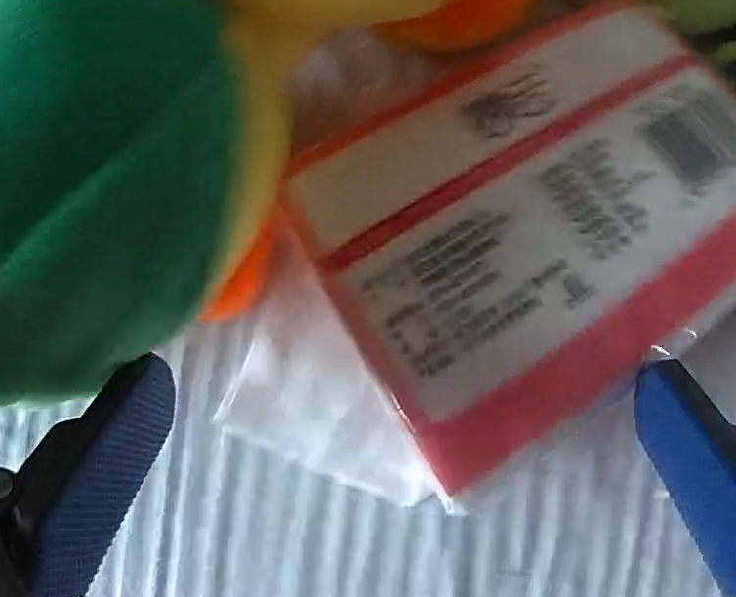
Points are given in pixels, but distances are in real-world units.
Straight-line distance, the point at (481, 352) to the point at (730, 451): 49 mm.
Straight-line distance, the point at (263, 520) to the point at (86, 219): 109 mm.
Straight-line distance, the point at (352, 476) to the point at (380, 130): 94 mm.
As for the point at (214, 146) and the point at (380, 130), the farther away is the point at (380, 130).
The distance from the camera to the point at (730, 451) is 80 mm.
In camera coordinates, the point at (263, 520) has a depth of 162 mm.
